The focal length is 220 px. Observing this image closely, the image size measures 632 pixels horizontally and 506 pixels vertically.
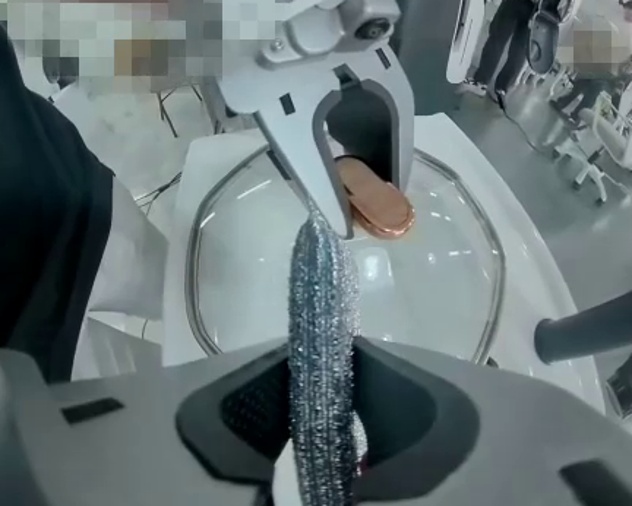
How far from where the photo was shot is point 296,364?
0.264 ft

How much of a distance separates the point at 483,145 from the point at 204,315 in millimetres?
1711

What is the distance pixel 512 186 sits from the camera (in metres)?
0.985

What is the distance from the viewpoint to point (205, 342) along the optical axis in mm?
162

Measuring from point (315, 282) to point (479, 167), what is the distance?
1.031 feet

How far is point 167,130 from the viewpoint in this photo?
146.8 centimetres

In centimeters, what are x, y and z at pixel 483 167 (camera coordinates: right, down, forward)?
(24.0, -11.9, 24.8)

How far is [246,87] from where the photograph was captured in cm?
8.0

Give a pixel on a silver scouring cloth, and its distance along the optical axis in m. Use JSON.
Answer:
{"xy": [322, 342], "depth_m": 0.080}

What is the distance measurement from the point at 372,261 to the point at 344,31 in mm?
178

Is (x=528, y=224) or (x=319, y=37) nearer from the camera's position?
(x=319, y=37)

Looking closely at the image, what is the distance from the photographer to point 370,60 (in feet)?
0.325

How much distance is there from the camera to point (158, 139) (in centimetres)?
143.5

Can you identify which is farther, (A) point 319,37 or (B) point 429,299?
(B) point 429,299

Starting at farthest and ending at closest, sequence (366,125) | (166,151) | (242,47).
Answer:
1. (166,151)
2. (366,125)
3. (242,47)

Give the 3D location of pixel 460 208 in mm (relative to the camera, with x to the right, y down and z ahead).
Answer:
(171, -50, 224)

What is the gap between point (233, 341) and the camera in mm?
171

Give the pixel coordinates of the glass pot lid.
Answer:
(445,277)

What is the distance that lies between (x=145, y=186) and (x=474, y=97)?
2.767 metres
